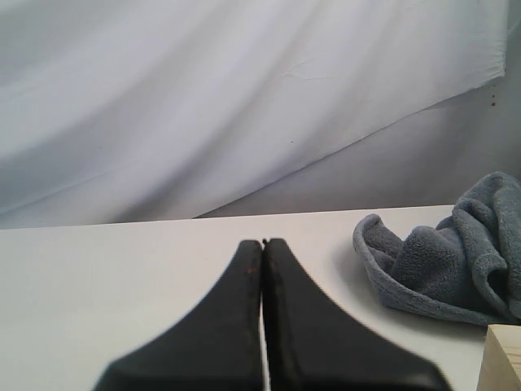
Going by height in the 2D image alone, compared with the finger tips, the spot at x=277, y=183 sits higher.
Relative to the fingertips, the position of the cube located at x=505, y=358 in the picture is lower.
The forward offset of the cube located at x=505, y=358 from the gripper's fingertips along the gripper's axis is 0.046 metres.
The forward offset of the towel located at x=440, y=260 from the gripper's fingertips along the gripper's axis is 0.187 metres.
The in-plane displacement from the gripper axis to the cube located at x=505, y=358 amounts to 0.113 metres to the right and 0.073 metres down.
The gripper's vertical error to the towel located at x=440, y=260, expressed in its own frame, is 0.109 metres down.
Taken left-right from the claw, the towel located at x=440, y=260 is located 0.147 metres to the right.
